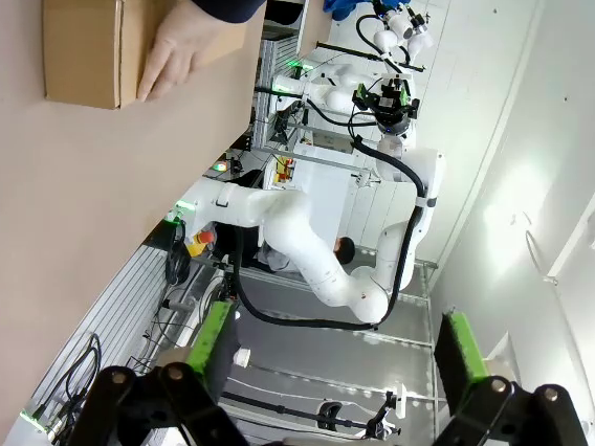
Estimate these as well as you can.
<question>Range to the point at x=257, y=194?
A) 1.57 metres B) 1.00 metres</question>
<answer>B</answer>
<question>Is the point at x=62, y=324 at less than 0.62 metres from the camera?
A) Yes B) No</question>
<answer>A</answer>
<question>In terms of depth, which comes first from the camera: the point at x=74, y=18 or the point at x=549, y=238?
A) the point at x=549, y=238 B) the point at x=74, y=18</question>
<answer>B</answer>
